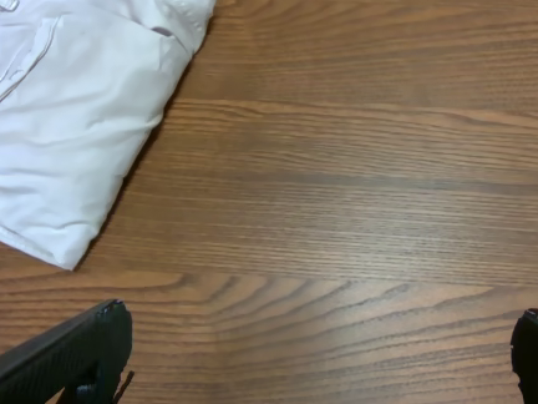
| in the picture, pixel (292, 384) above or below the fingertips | below |
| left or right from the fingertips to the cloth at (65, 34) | left |
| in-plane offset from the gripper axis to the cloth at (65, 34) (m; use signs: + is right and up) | [-0.221, 0.034] |
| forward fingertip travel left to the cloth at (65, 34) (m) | 0.290 |
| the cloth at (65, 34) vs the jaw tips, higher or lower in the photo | higher |
